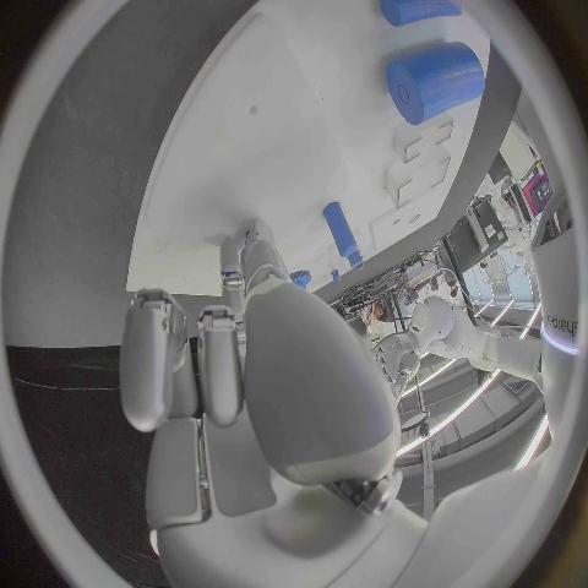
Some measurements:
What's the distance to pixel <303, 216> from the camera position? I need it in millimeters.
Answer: It's 156 millimeters away.
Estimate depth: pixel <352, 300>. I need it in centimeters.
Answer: Its depth is about 80.4 centimeters.
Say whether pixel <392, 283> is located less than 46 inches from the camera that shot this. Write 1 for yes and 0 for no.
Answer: 1
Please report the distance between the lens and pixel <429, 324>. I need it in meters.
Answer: Maybe 0.291 meters.
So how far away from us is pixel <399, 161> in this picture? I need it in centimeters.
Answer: That's 11.4 centimeters.
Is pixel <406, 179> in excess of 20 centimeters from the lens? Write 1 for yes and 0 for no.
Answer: 0
